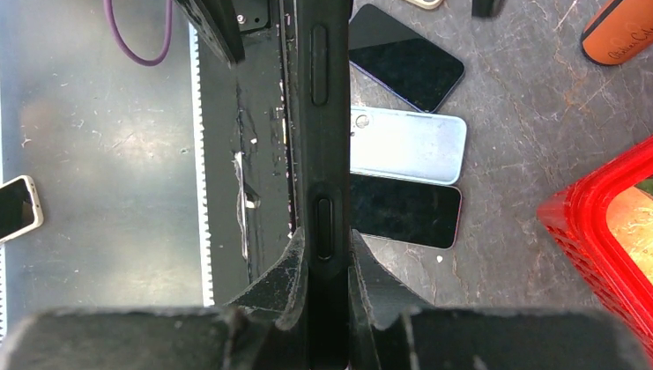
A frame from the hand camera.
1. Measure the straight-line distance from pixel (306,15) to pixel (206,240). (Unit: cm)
45.4
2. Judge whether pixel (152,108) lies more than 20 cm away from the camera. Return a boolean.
True
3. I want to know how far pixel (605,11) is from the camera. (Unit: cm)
33.5
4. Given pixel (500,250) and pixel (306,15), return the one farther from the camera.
pixel (500,250)
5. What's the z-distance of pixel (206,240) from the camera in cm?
49.7
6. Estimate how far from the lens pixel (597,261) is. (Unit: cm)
17.9
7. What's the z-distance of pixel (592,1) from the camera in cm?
39.4
